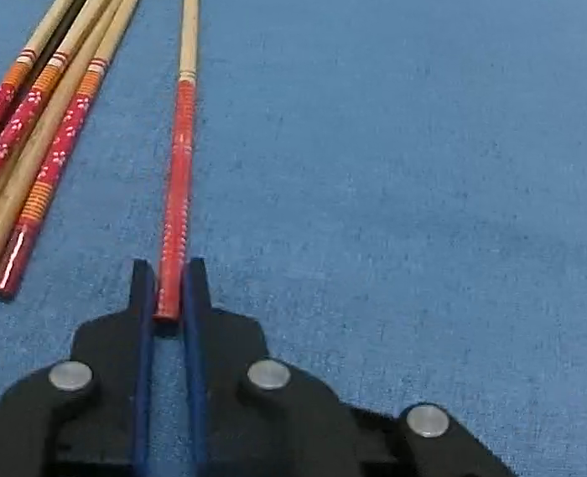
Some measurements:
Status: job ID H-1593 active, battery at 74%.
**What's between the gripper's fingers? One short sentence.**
A thin wooden stick with a red end is between the fingers.

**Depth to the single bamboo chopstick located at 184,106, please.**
~0.155m

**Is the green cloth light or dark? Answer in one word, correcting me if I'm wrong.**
Blue

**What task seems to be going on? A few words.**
Picking up or sorting chopsticks

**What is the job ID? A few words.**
Job ID H-1593

